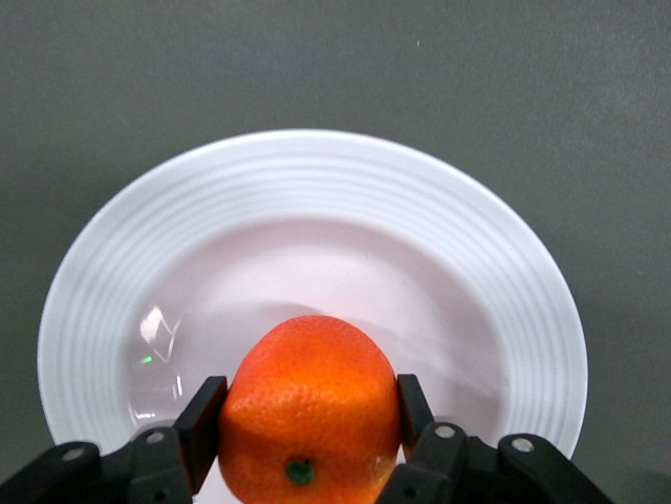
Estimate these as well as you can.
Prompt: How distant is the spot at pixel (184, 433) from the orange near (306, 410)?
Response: About 1.4 inches.

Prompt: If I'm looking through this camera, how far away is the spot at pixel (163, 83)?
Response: About 6.4 inches.

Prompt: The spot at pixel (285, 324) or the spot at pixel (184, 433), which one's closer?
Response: The spot at pixel (184, 433).

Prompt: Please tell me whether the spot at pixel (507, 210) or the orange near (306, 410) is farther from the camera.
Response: The spot at pixel (507, 210).

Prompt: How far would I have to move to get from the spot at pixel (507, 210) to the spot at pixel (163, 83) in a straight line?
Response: About 5.7 inches.

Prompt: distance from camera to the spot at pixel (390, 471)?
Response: About 5.1 inches.

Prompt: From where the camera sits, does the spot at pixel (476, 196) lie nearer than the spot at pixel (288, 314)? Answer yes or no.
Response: Yes.

